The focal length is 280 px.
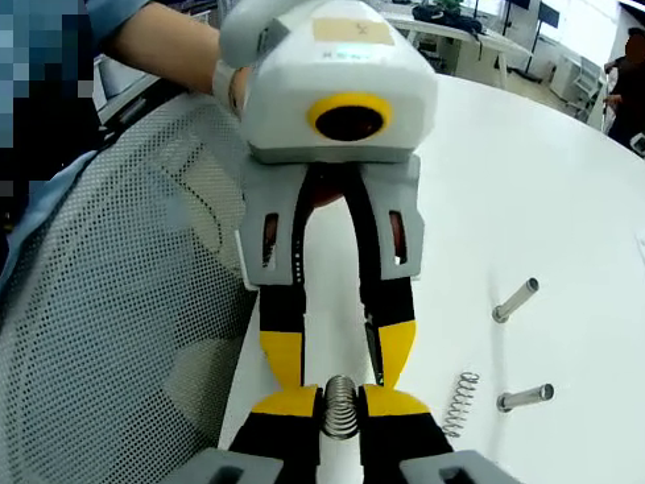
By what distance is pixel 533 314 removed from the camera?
8.10 inches

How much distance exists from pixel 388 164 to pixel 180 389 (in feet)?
0.777

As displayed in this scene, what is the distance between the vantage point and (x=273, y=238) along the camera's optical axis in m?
0.133

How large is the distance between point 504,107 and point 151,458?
2.622 feet

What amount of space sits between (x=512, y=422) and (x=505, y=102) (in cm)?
66.0

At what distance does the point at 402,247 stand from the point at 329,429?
9.2 cm

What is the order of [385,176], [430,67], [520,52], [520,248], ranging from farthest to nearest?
[520,52]
[520,248]
[385,176]
[430,67]

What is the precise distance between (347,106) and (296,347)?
108 millimetres

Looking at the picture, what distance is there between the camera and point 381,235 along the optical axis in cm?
13.4

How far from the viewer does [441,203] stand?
29.5 centimetres

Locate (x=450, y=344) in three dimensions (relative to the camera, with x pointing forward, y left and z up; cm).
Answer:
(20.0, -10.5, -8.4)

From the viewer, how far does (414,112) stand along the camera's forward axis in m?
0.084

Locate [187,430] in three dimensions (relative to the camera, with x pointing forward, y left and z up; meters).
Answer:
(0.178, 0.120, -0.159)

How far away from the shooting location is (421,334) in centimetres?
20.9

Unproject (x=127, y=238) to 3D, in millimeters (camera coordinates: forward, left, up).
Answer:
(182, 156, 5)

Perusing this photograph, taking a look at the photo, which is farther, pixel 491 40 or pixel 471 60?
pixel 471 60

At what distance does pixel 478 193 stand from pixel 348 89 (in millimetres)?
298

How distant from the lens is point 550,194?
0.304 meters

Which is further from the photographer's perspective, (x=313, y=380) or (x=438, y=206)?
(x=438, y=206)

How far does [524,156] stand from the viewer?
35.8 cm

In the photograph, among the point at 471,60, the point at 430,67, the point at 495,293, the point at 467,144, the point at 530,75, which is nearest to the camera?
the point at 430,67

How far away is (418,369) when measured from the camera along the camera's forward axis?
0.628ft

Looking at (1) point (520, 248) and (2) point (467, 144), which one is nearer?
(1) point (520, 248)
